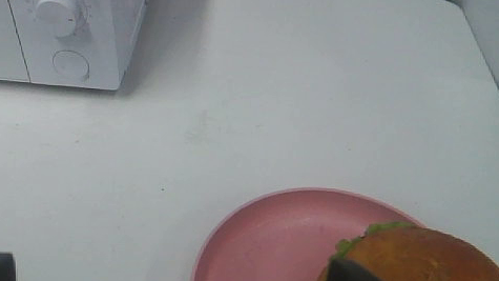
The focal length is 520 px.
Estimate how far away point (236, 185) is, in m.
0.466
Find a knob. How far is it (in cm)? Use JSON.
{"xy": [57, 7], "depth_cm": 44.9}
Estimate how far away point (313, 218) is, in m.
0.434
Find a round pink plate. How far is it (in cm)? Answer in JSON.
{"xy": [261, 262], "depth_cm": 40.8}
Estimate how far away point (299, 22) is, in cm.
63.0
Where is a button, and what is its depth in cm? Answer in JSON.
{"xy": [71, 64], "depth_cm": 51.2}
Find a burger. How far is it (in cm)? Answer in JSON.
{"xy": [438, 271], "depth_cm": 29.8}
